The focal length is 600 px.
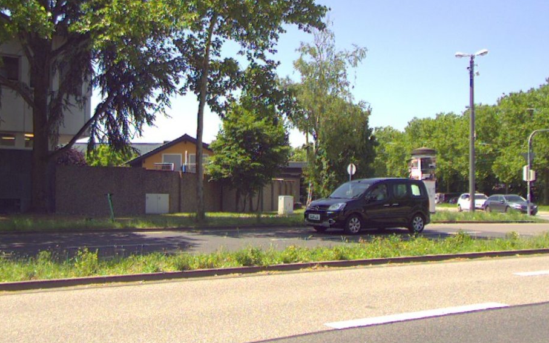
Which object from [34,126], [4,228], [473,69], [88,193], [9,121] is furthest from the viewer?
[473,69]

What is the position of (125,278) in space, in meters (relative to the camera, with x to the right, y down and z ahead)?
(-2.23, 1.54, 8.67)

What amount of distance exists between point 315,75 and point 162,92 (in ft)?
72.9

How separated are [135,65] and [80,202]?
9.21m

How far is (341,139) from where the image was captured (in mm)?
45380

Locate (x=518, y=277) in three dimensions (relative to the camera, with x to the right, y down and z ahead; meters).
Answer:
(3.80, 1.64, 10.36)

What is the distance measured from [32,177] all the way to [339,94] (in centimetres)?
2400

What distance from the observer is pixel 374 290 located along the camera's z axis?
8480mm

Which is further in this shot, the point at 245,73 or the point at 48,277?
the point at 245,73

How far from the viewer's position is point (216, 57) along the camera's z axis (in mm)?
20442

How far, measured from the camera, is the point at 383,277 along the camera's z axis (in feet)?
31.6

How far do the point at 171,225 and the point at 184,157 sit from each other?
4404 cm

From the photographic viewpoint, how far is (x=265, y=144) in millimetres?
34662

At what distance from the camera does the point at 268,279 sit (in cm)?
897

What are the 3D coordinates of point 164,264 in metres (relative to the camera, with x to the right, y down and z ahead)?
(-1.80, 1.44, 9.52)

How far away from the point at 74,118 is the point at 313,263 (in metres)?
20.0

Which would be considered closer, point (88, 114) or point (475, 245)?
point (475, 245)

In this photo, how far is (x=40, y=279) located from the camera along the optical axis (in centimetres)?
787

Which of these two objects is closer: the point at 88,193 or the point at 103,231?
the point at 103,231

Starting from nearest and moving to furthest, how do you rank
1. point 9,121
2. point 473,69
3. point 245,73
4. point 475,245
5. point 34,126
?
point 475,245, point 245,73, point 34,126, point 9,121, point 473,69

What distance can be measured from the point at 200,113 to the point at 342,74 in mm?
24684

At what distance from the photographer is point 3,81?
23195 mm

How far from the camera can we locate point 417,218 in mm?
21177
